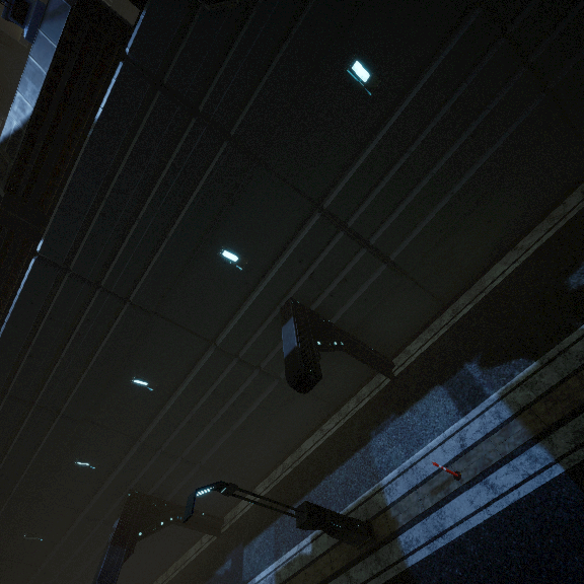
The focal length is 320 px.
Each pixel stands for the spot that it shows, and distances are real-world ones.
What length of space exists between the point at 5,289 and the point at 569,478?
16039 millimetres

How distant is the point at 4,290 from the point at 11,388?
3711 millimetres

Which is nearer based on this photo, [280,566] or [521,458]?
[521,458]

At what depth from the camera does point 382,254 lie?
1040cm

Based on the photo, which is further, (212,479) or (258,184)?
(212,479)

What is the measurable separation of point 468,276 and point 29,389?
634 inches

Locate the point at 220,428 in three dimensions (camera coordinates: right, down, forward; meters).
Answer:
(-2.96, 5.64, 13.38)

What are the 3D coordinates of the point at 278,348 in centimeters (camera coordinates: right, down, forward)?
(-50, 205, 1176)

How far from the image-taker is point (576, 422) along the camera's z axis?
694 centimetres

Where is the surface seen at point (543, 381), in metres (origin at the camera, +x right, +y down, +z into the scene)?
(6.11, 2.18, 7.84)

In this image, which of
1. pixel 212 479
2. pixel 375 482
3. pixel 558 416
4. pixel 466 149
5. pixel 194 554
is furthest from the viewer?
pixel 194 554

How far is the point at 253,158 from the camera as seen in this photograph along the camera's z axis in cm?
907

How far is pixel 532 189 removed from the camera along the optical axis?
390 inches

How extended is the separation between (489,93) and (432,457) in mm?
9909

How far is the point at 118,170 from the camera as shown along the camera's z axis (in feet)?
28.5

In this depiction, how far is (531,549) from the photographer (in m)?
6.44

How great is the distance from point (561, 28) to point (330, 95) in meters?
5.76

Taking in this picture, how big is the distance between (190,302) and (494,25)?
11.1 m

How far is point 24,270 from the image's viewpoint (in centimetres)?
1030

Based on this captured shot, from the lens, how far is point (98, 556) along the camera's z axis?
1712 cm

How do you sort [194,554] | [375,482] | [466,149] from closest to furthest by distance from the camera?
[466,149] < [375,482] < [194,554]

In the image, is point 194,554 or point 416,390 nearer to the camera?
point 416,390

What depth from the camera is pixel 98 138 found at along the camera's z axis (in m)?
8.25
